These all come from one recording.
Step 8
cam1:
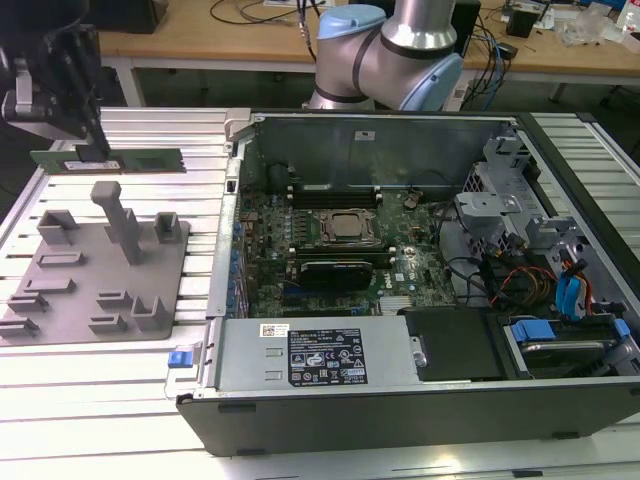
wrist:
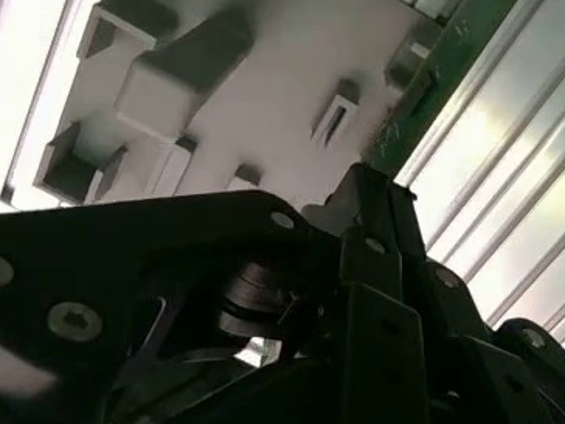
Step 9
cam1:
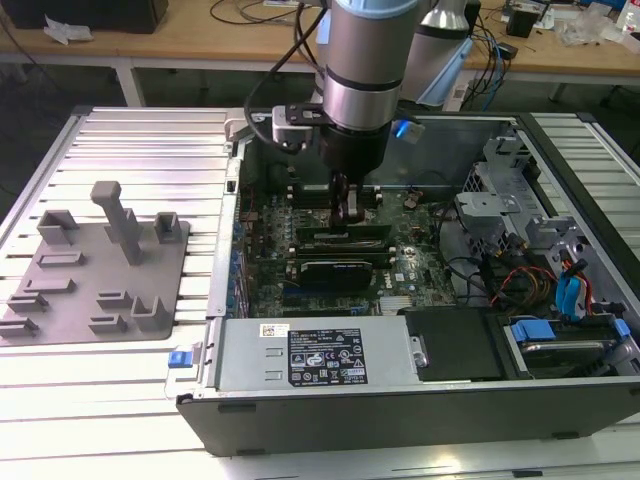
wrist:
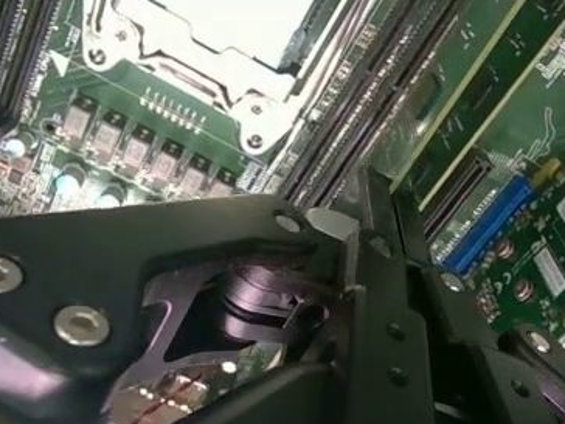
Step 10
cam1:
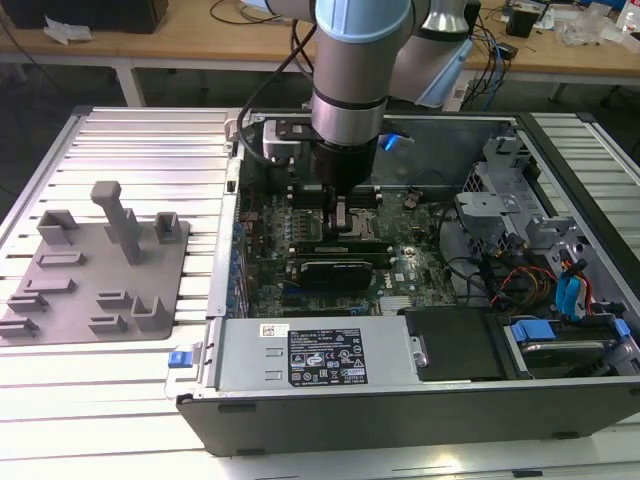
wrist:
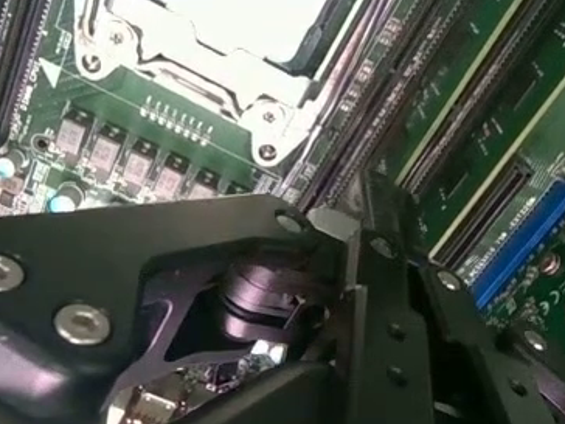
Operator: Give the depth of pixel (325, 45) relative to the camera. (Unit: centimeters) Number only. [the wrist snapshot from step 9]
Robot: 19.0
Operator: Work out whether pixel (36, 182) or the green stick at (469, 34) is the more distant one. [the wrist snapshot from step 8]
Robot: pixel (36, 182)
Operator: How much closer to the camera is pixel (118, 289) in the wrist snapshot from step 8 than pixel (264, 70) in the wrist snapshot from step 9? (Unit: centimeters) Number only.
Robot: 10.9
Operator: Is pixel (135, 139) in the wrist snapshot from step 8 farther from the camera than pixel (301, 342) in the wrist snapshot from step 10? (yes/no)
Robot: yes
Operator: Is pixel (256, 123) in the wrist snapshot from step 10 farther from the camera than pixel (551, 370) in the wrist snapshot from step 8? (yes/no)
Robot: yes
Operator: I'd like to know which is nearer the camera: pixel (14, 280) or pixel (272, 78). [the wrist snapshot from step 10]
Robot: pixel (14, 280)
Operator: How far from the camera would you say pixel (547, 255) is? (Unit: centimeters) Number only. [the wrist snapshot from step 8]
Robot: 42.4
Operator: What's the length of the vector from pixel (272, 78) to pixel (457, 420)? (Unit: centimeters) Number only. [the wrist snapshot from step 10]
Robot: 11.1
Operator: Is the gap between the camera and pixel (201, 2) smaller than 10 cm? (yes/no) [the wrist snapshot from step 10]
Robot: no
